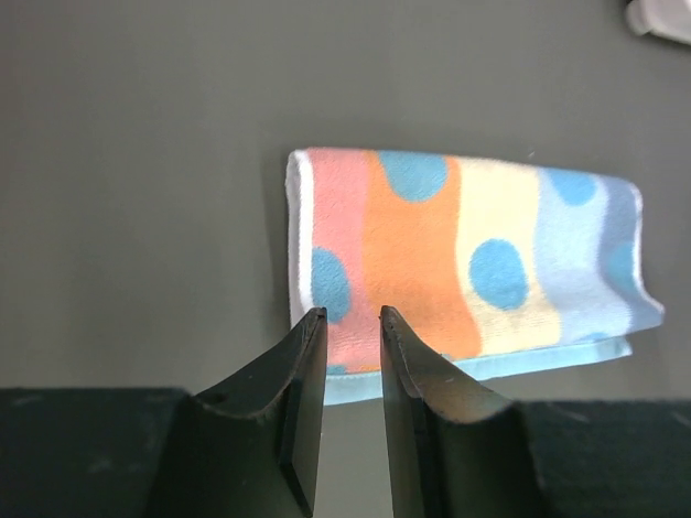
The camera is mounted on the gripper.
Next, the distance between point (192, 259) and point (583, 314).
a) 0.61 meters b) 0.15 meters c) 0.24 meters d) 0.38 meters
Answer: c)
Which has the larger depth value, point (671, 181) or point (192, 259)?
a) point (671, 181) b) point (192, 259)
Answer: a)
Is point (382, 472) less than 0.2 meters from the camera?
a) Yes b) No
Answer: b)
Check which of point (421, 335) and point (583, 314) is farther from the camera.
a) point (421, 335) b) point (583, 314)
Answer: b)
